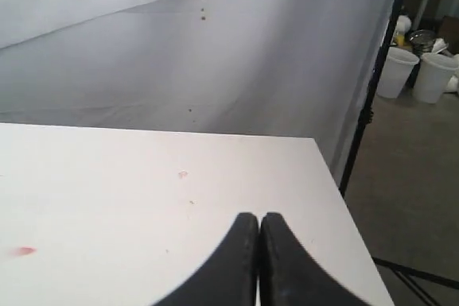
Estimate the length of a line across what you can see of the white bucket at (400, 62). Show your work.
Real size ≈ 34.9 cm
Edge pixels: (390, 98), (405, 50)
Size in the image = √((405 − 390)² + (98 − 50)²) = 50 px
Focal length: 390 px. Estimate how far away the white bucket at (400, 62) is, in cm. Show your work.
Depth = focal length × real size / size in the image = 390 × 34.9 / 50 = 272.2 cm
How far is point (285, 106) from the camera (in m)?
1.097
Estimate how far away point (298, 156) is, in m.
0.769
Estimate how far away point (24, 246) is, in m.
0.510
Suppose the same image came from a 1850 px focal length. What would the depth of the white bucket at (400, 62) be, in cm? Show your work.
Depth = focal length × real size / size in the image = 1850 × 34.9 / 50 = 1291.3 cm
